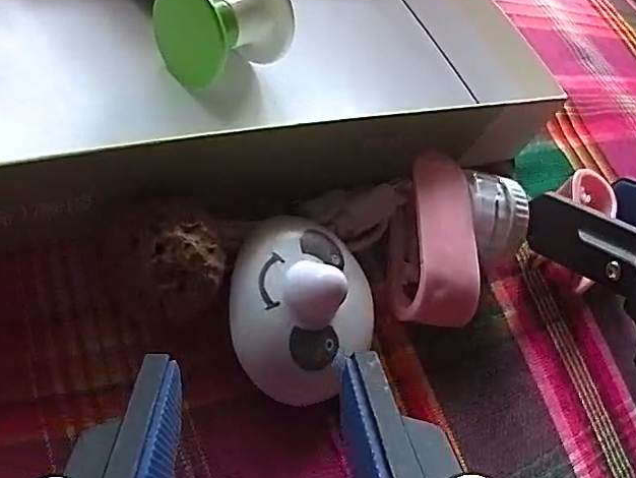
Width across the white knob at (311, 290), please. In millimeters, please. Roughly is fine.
13 mm
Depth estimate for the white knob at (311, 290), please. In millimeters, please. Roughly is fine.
133 mm
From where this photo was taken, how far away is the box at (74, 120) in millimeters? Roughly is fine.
170 mm
